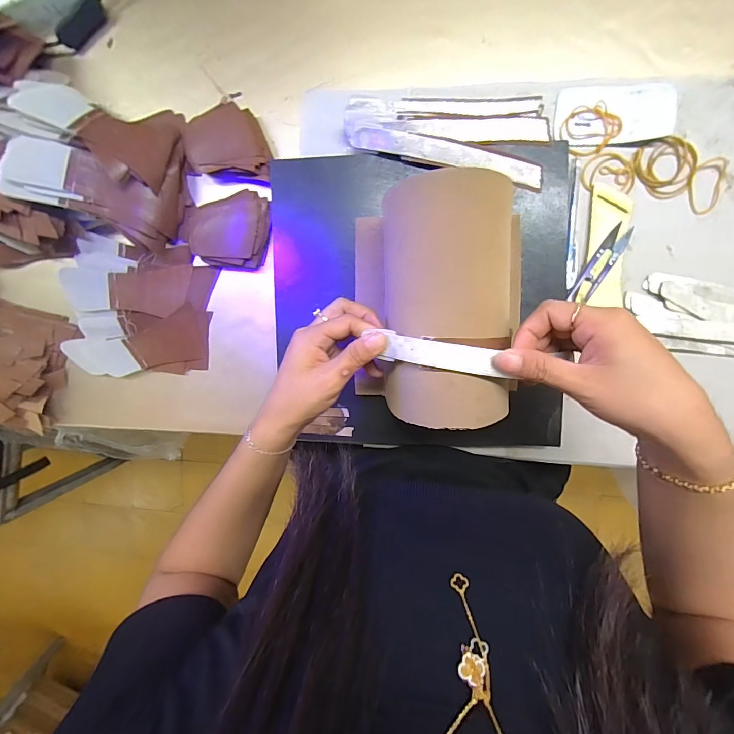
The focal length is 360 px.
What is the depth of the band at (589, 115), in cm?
35.8
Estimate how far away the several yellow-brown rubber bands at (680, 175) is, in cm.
35.7
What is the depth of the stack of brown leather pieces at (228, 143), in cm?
39.7
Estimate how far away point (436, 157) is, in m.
0.353
